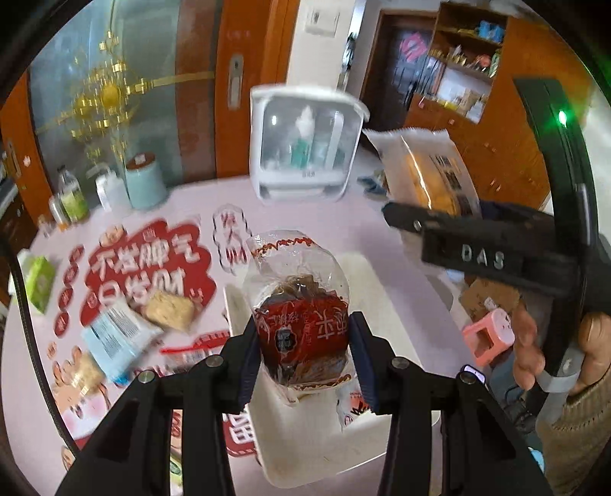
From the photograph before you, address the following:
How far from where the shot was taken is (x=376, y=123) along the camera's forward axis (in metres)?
2.63

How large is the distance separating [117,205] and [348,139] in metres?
0.63

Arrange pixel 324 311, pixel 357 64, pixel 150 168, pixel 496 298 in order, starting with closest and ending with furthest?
pixel 324 311 → pixel 150 168 → pixel 496 298 → pixel 357 64

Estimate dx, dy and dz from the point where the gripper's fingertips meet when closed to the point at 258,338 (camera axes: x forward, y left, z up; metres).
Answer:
(-0.029, 0.020, -0.002)

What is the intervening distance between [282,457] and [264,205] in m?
0.56

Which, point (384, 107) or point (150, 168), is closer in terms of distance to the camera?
point (150, 168)

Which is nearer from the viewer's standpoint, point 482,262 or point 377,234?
point 482,262

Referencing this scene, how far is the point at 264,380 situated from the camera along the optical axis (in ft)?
1.05

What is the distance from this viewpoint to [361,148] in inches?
115.63

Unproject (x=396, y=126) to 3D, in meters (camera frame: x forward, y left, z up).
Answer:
(2.347, -1.115, 1.590)

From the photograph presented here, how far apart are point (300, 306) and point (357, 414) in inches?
10.47

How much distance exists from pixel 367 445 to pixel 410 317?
0.875 ft

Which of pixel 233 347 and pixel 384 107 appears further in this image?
pixel 384 107

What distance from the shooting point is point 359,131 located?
1.629ft

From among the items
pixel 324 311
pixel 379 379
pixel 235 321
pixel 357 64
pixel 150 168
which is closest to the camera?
pixel 379 379

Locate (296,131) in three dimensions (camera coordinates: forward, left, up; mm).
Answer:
(495, 17, 298)

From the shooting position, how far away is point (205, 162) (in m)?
0.63

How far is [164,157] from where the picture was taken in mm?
570

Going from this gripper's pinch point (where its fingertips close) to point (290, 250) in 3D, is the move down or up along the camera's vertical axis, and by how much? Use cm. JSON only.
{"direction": "up", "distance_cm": 3.9}

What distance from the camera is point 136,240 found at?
1.504ft

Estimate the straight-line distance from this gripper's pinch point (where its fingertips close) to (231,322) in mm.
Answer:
195

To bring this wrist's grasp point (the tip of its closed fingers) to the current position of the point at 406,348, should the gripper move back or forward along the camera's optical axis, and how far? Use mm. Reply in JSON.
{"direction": "forward", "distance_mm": 179}

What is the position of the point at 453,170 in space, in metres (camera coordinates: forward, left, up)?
(0.150, -0.119, 0.070)

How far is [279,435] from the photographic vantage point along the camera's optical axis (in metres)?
0.27

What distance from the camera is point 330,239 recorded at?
55.0 centimetres

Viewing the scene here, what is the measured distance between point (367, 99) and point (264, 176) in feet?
9.62

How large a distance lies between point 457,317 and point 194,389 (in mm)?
1712
